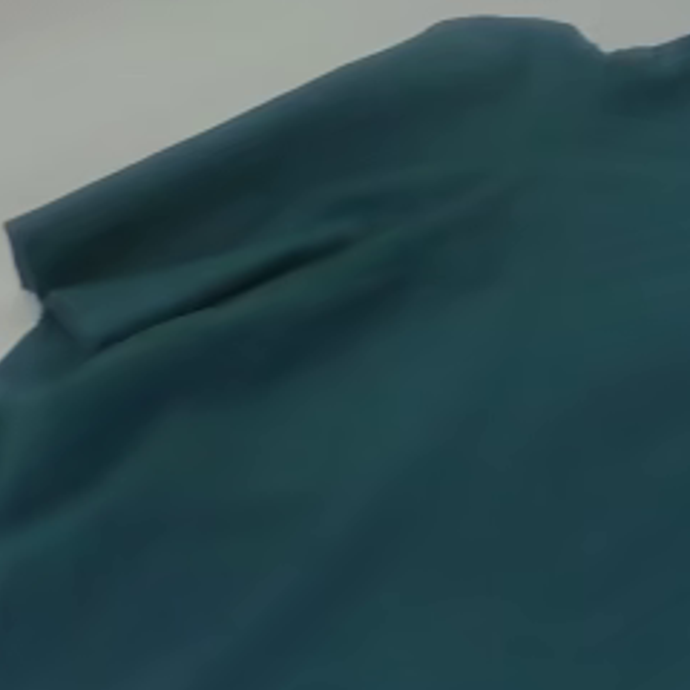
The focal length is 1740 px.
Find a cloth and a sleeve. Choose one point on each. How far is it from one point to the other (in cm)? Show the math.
Cloth: pixel (524, 544), depth ≈ 41.6 cm
Sleeve: pixel (392, 133), depth ≈ 53.8 cm
Gap across the image ≈ 11.5 cm
Depth gap = 53.8 − 41.6 = 12.2 cm
Distance = √(gap across the image² + depth gap²) = √(11.5² + 12.2²) = 16.8 cm
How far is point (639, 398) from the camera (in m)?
0.445
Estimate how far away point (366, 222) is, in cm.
51.8
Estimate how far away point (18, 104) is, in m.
0.638
